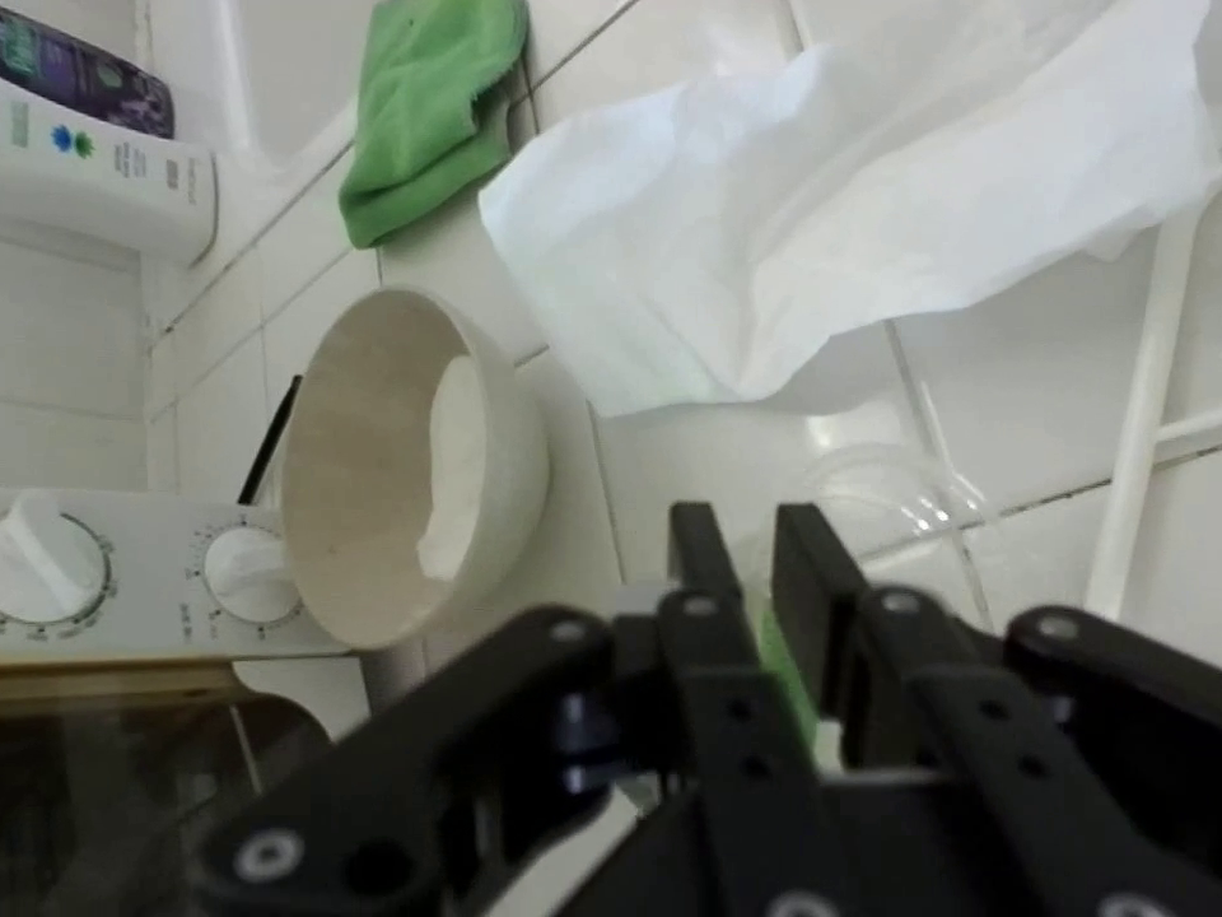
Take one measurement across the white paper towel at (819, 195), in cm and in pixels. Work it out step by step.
Actual size ≈ 18.8 cm
Edge pixels: (535, 311), (1193, 44)
Size in pixels = √((1193 - 535)² + (311 - 44)²) = 710 px
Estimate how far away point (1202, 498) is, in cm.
20.6
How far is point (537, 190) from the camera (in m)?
0.28
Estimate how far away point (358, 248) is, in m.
0.44
